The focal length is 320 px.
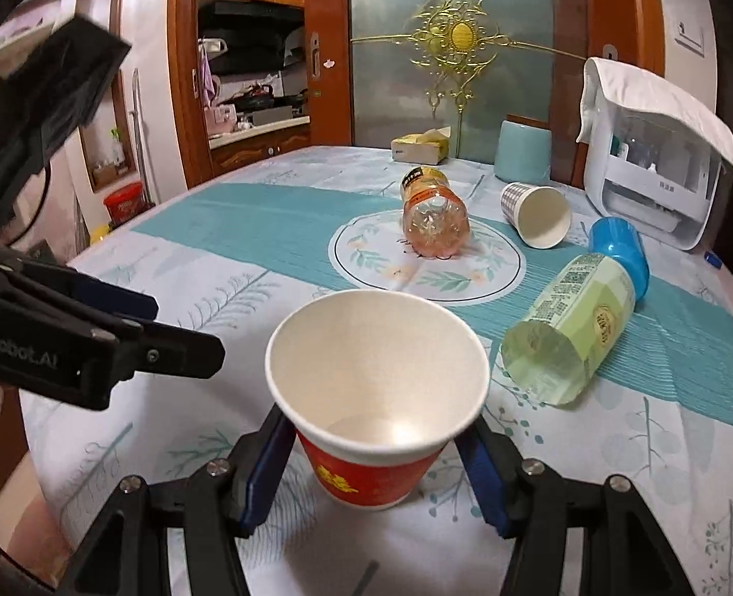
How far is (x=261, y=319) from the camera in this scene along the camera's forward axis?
23.3 cm

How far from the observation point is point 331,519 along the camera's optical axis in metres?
0.116

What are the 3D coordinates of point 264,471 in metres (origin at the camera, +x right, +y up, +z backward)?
(-0.029, -0.048, -0.076)

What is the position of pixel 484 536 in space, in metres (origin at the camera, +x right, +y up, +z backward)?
(0.053, -0.105, -0.105)

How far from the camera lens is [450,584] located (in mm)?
88

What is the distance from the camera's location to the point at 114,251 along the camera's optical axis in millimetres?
372

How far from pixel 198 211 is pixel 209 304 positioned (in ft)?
0.942

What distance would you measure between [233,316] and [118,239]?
380mm

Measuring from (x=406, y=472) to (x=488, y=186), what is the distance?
530 millimetres

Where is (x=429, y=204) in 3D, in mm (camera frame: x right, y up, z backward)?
(55, 83, -270)

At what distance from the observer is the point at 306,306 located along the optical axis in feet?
0.379

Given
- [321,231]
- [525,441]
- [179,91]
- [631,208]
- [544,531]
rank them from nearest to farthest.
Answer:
[544,531], [525,441], [321,231], [631,208], [179,91]

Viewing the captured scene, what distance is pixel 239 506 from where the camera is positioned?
62mm

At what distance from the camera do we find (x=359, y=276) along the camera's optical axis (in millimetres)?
276

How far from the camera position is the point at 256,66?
5.794ft

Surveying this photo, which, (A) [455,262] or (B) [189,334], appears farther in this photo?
(A) [455,262]

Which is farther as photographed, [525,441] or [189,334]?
[525,441]

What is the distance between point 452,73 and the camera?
61.0 centimetres

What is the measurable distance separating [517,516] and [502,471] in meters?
0.015

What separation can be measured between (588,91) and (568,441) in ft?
2.035

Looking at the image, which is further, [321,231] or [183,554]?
[321,231]

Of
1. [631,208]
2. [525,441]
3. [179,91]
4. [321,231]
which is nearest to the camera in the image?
[525,441]

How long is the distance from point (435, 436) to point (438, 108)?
2.687ft
